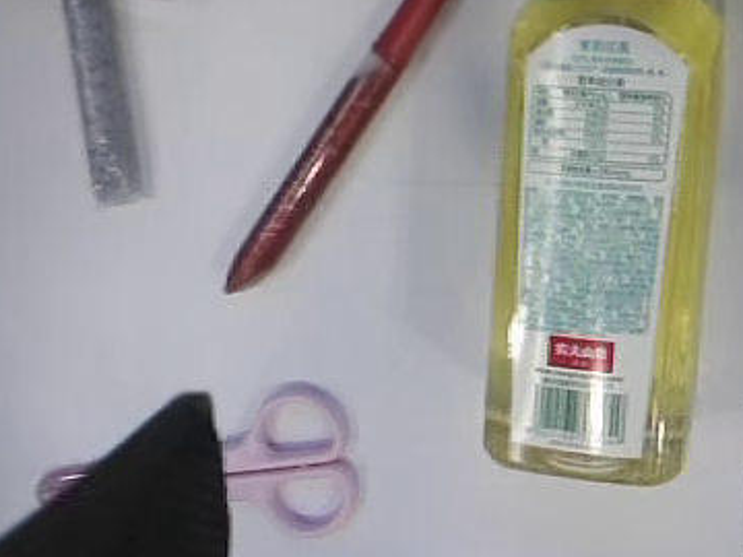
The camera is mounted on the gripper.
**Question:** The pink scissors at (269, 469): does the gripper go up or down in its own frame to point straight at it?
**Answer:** down

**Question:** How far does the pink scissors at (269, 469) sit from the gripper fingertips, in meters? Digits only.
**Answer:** 0.267

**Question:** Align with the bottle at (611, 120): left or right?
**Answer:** right

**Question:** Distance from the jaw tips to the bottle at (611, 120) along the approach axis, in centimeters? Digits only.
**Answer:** 15.2

